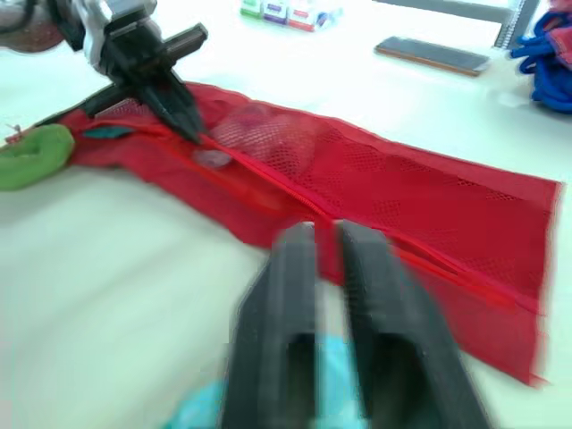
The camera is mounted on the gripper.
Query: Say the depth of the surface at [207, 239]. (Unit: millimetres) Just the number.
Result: 246
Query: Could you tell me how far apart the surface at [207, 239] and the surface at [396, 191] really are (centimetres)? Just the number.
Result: 14.7
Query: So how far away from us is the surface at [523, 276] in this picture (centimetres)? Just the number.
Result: 21.2
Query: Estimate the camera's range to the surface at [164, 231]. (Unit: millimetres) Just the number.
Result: 252
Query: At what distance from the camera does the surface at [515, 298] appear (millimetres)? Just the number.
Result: 196
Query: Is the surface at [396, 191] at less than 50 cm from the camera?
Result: Yes
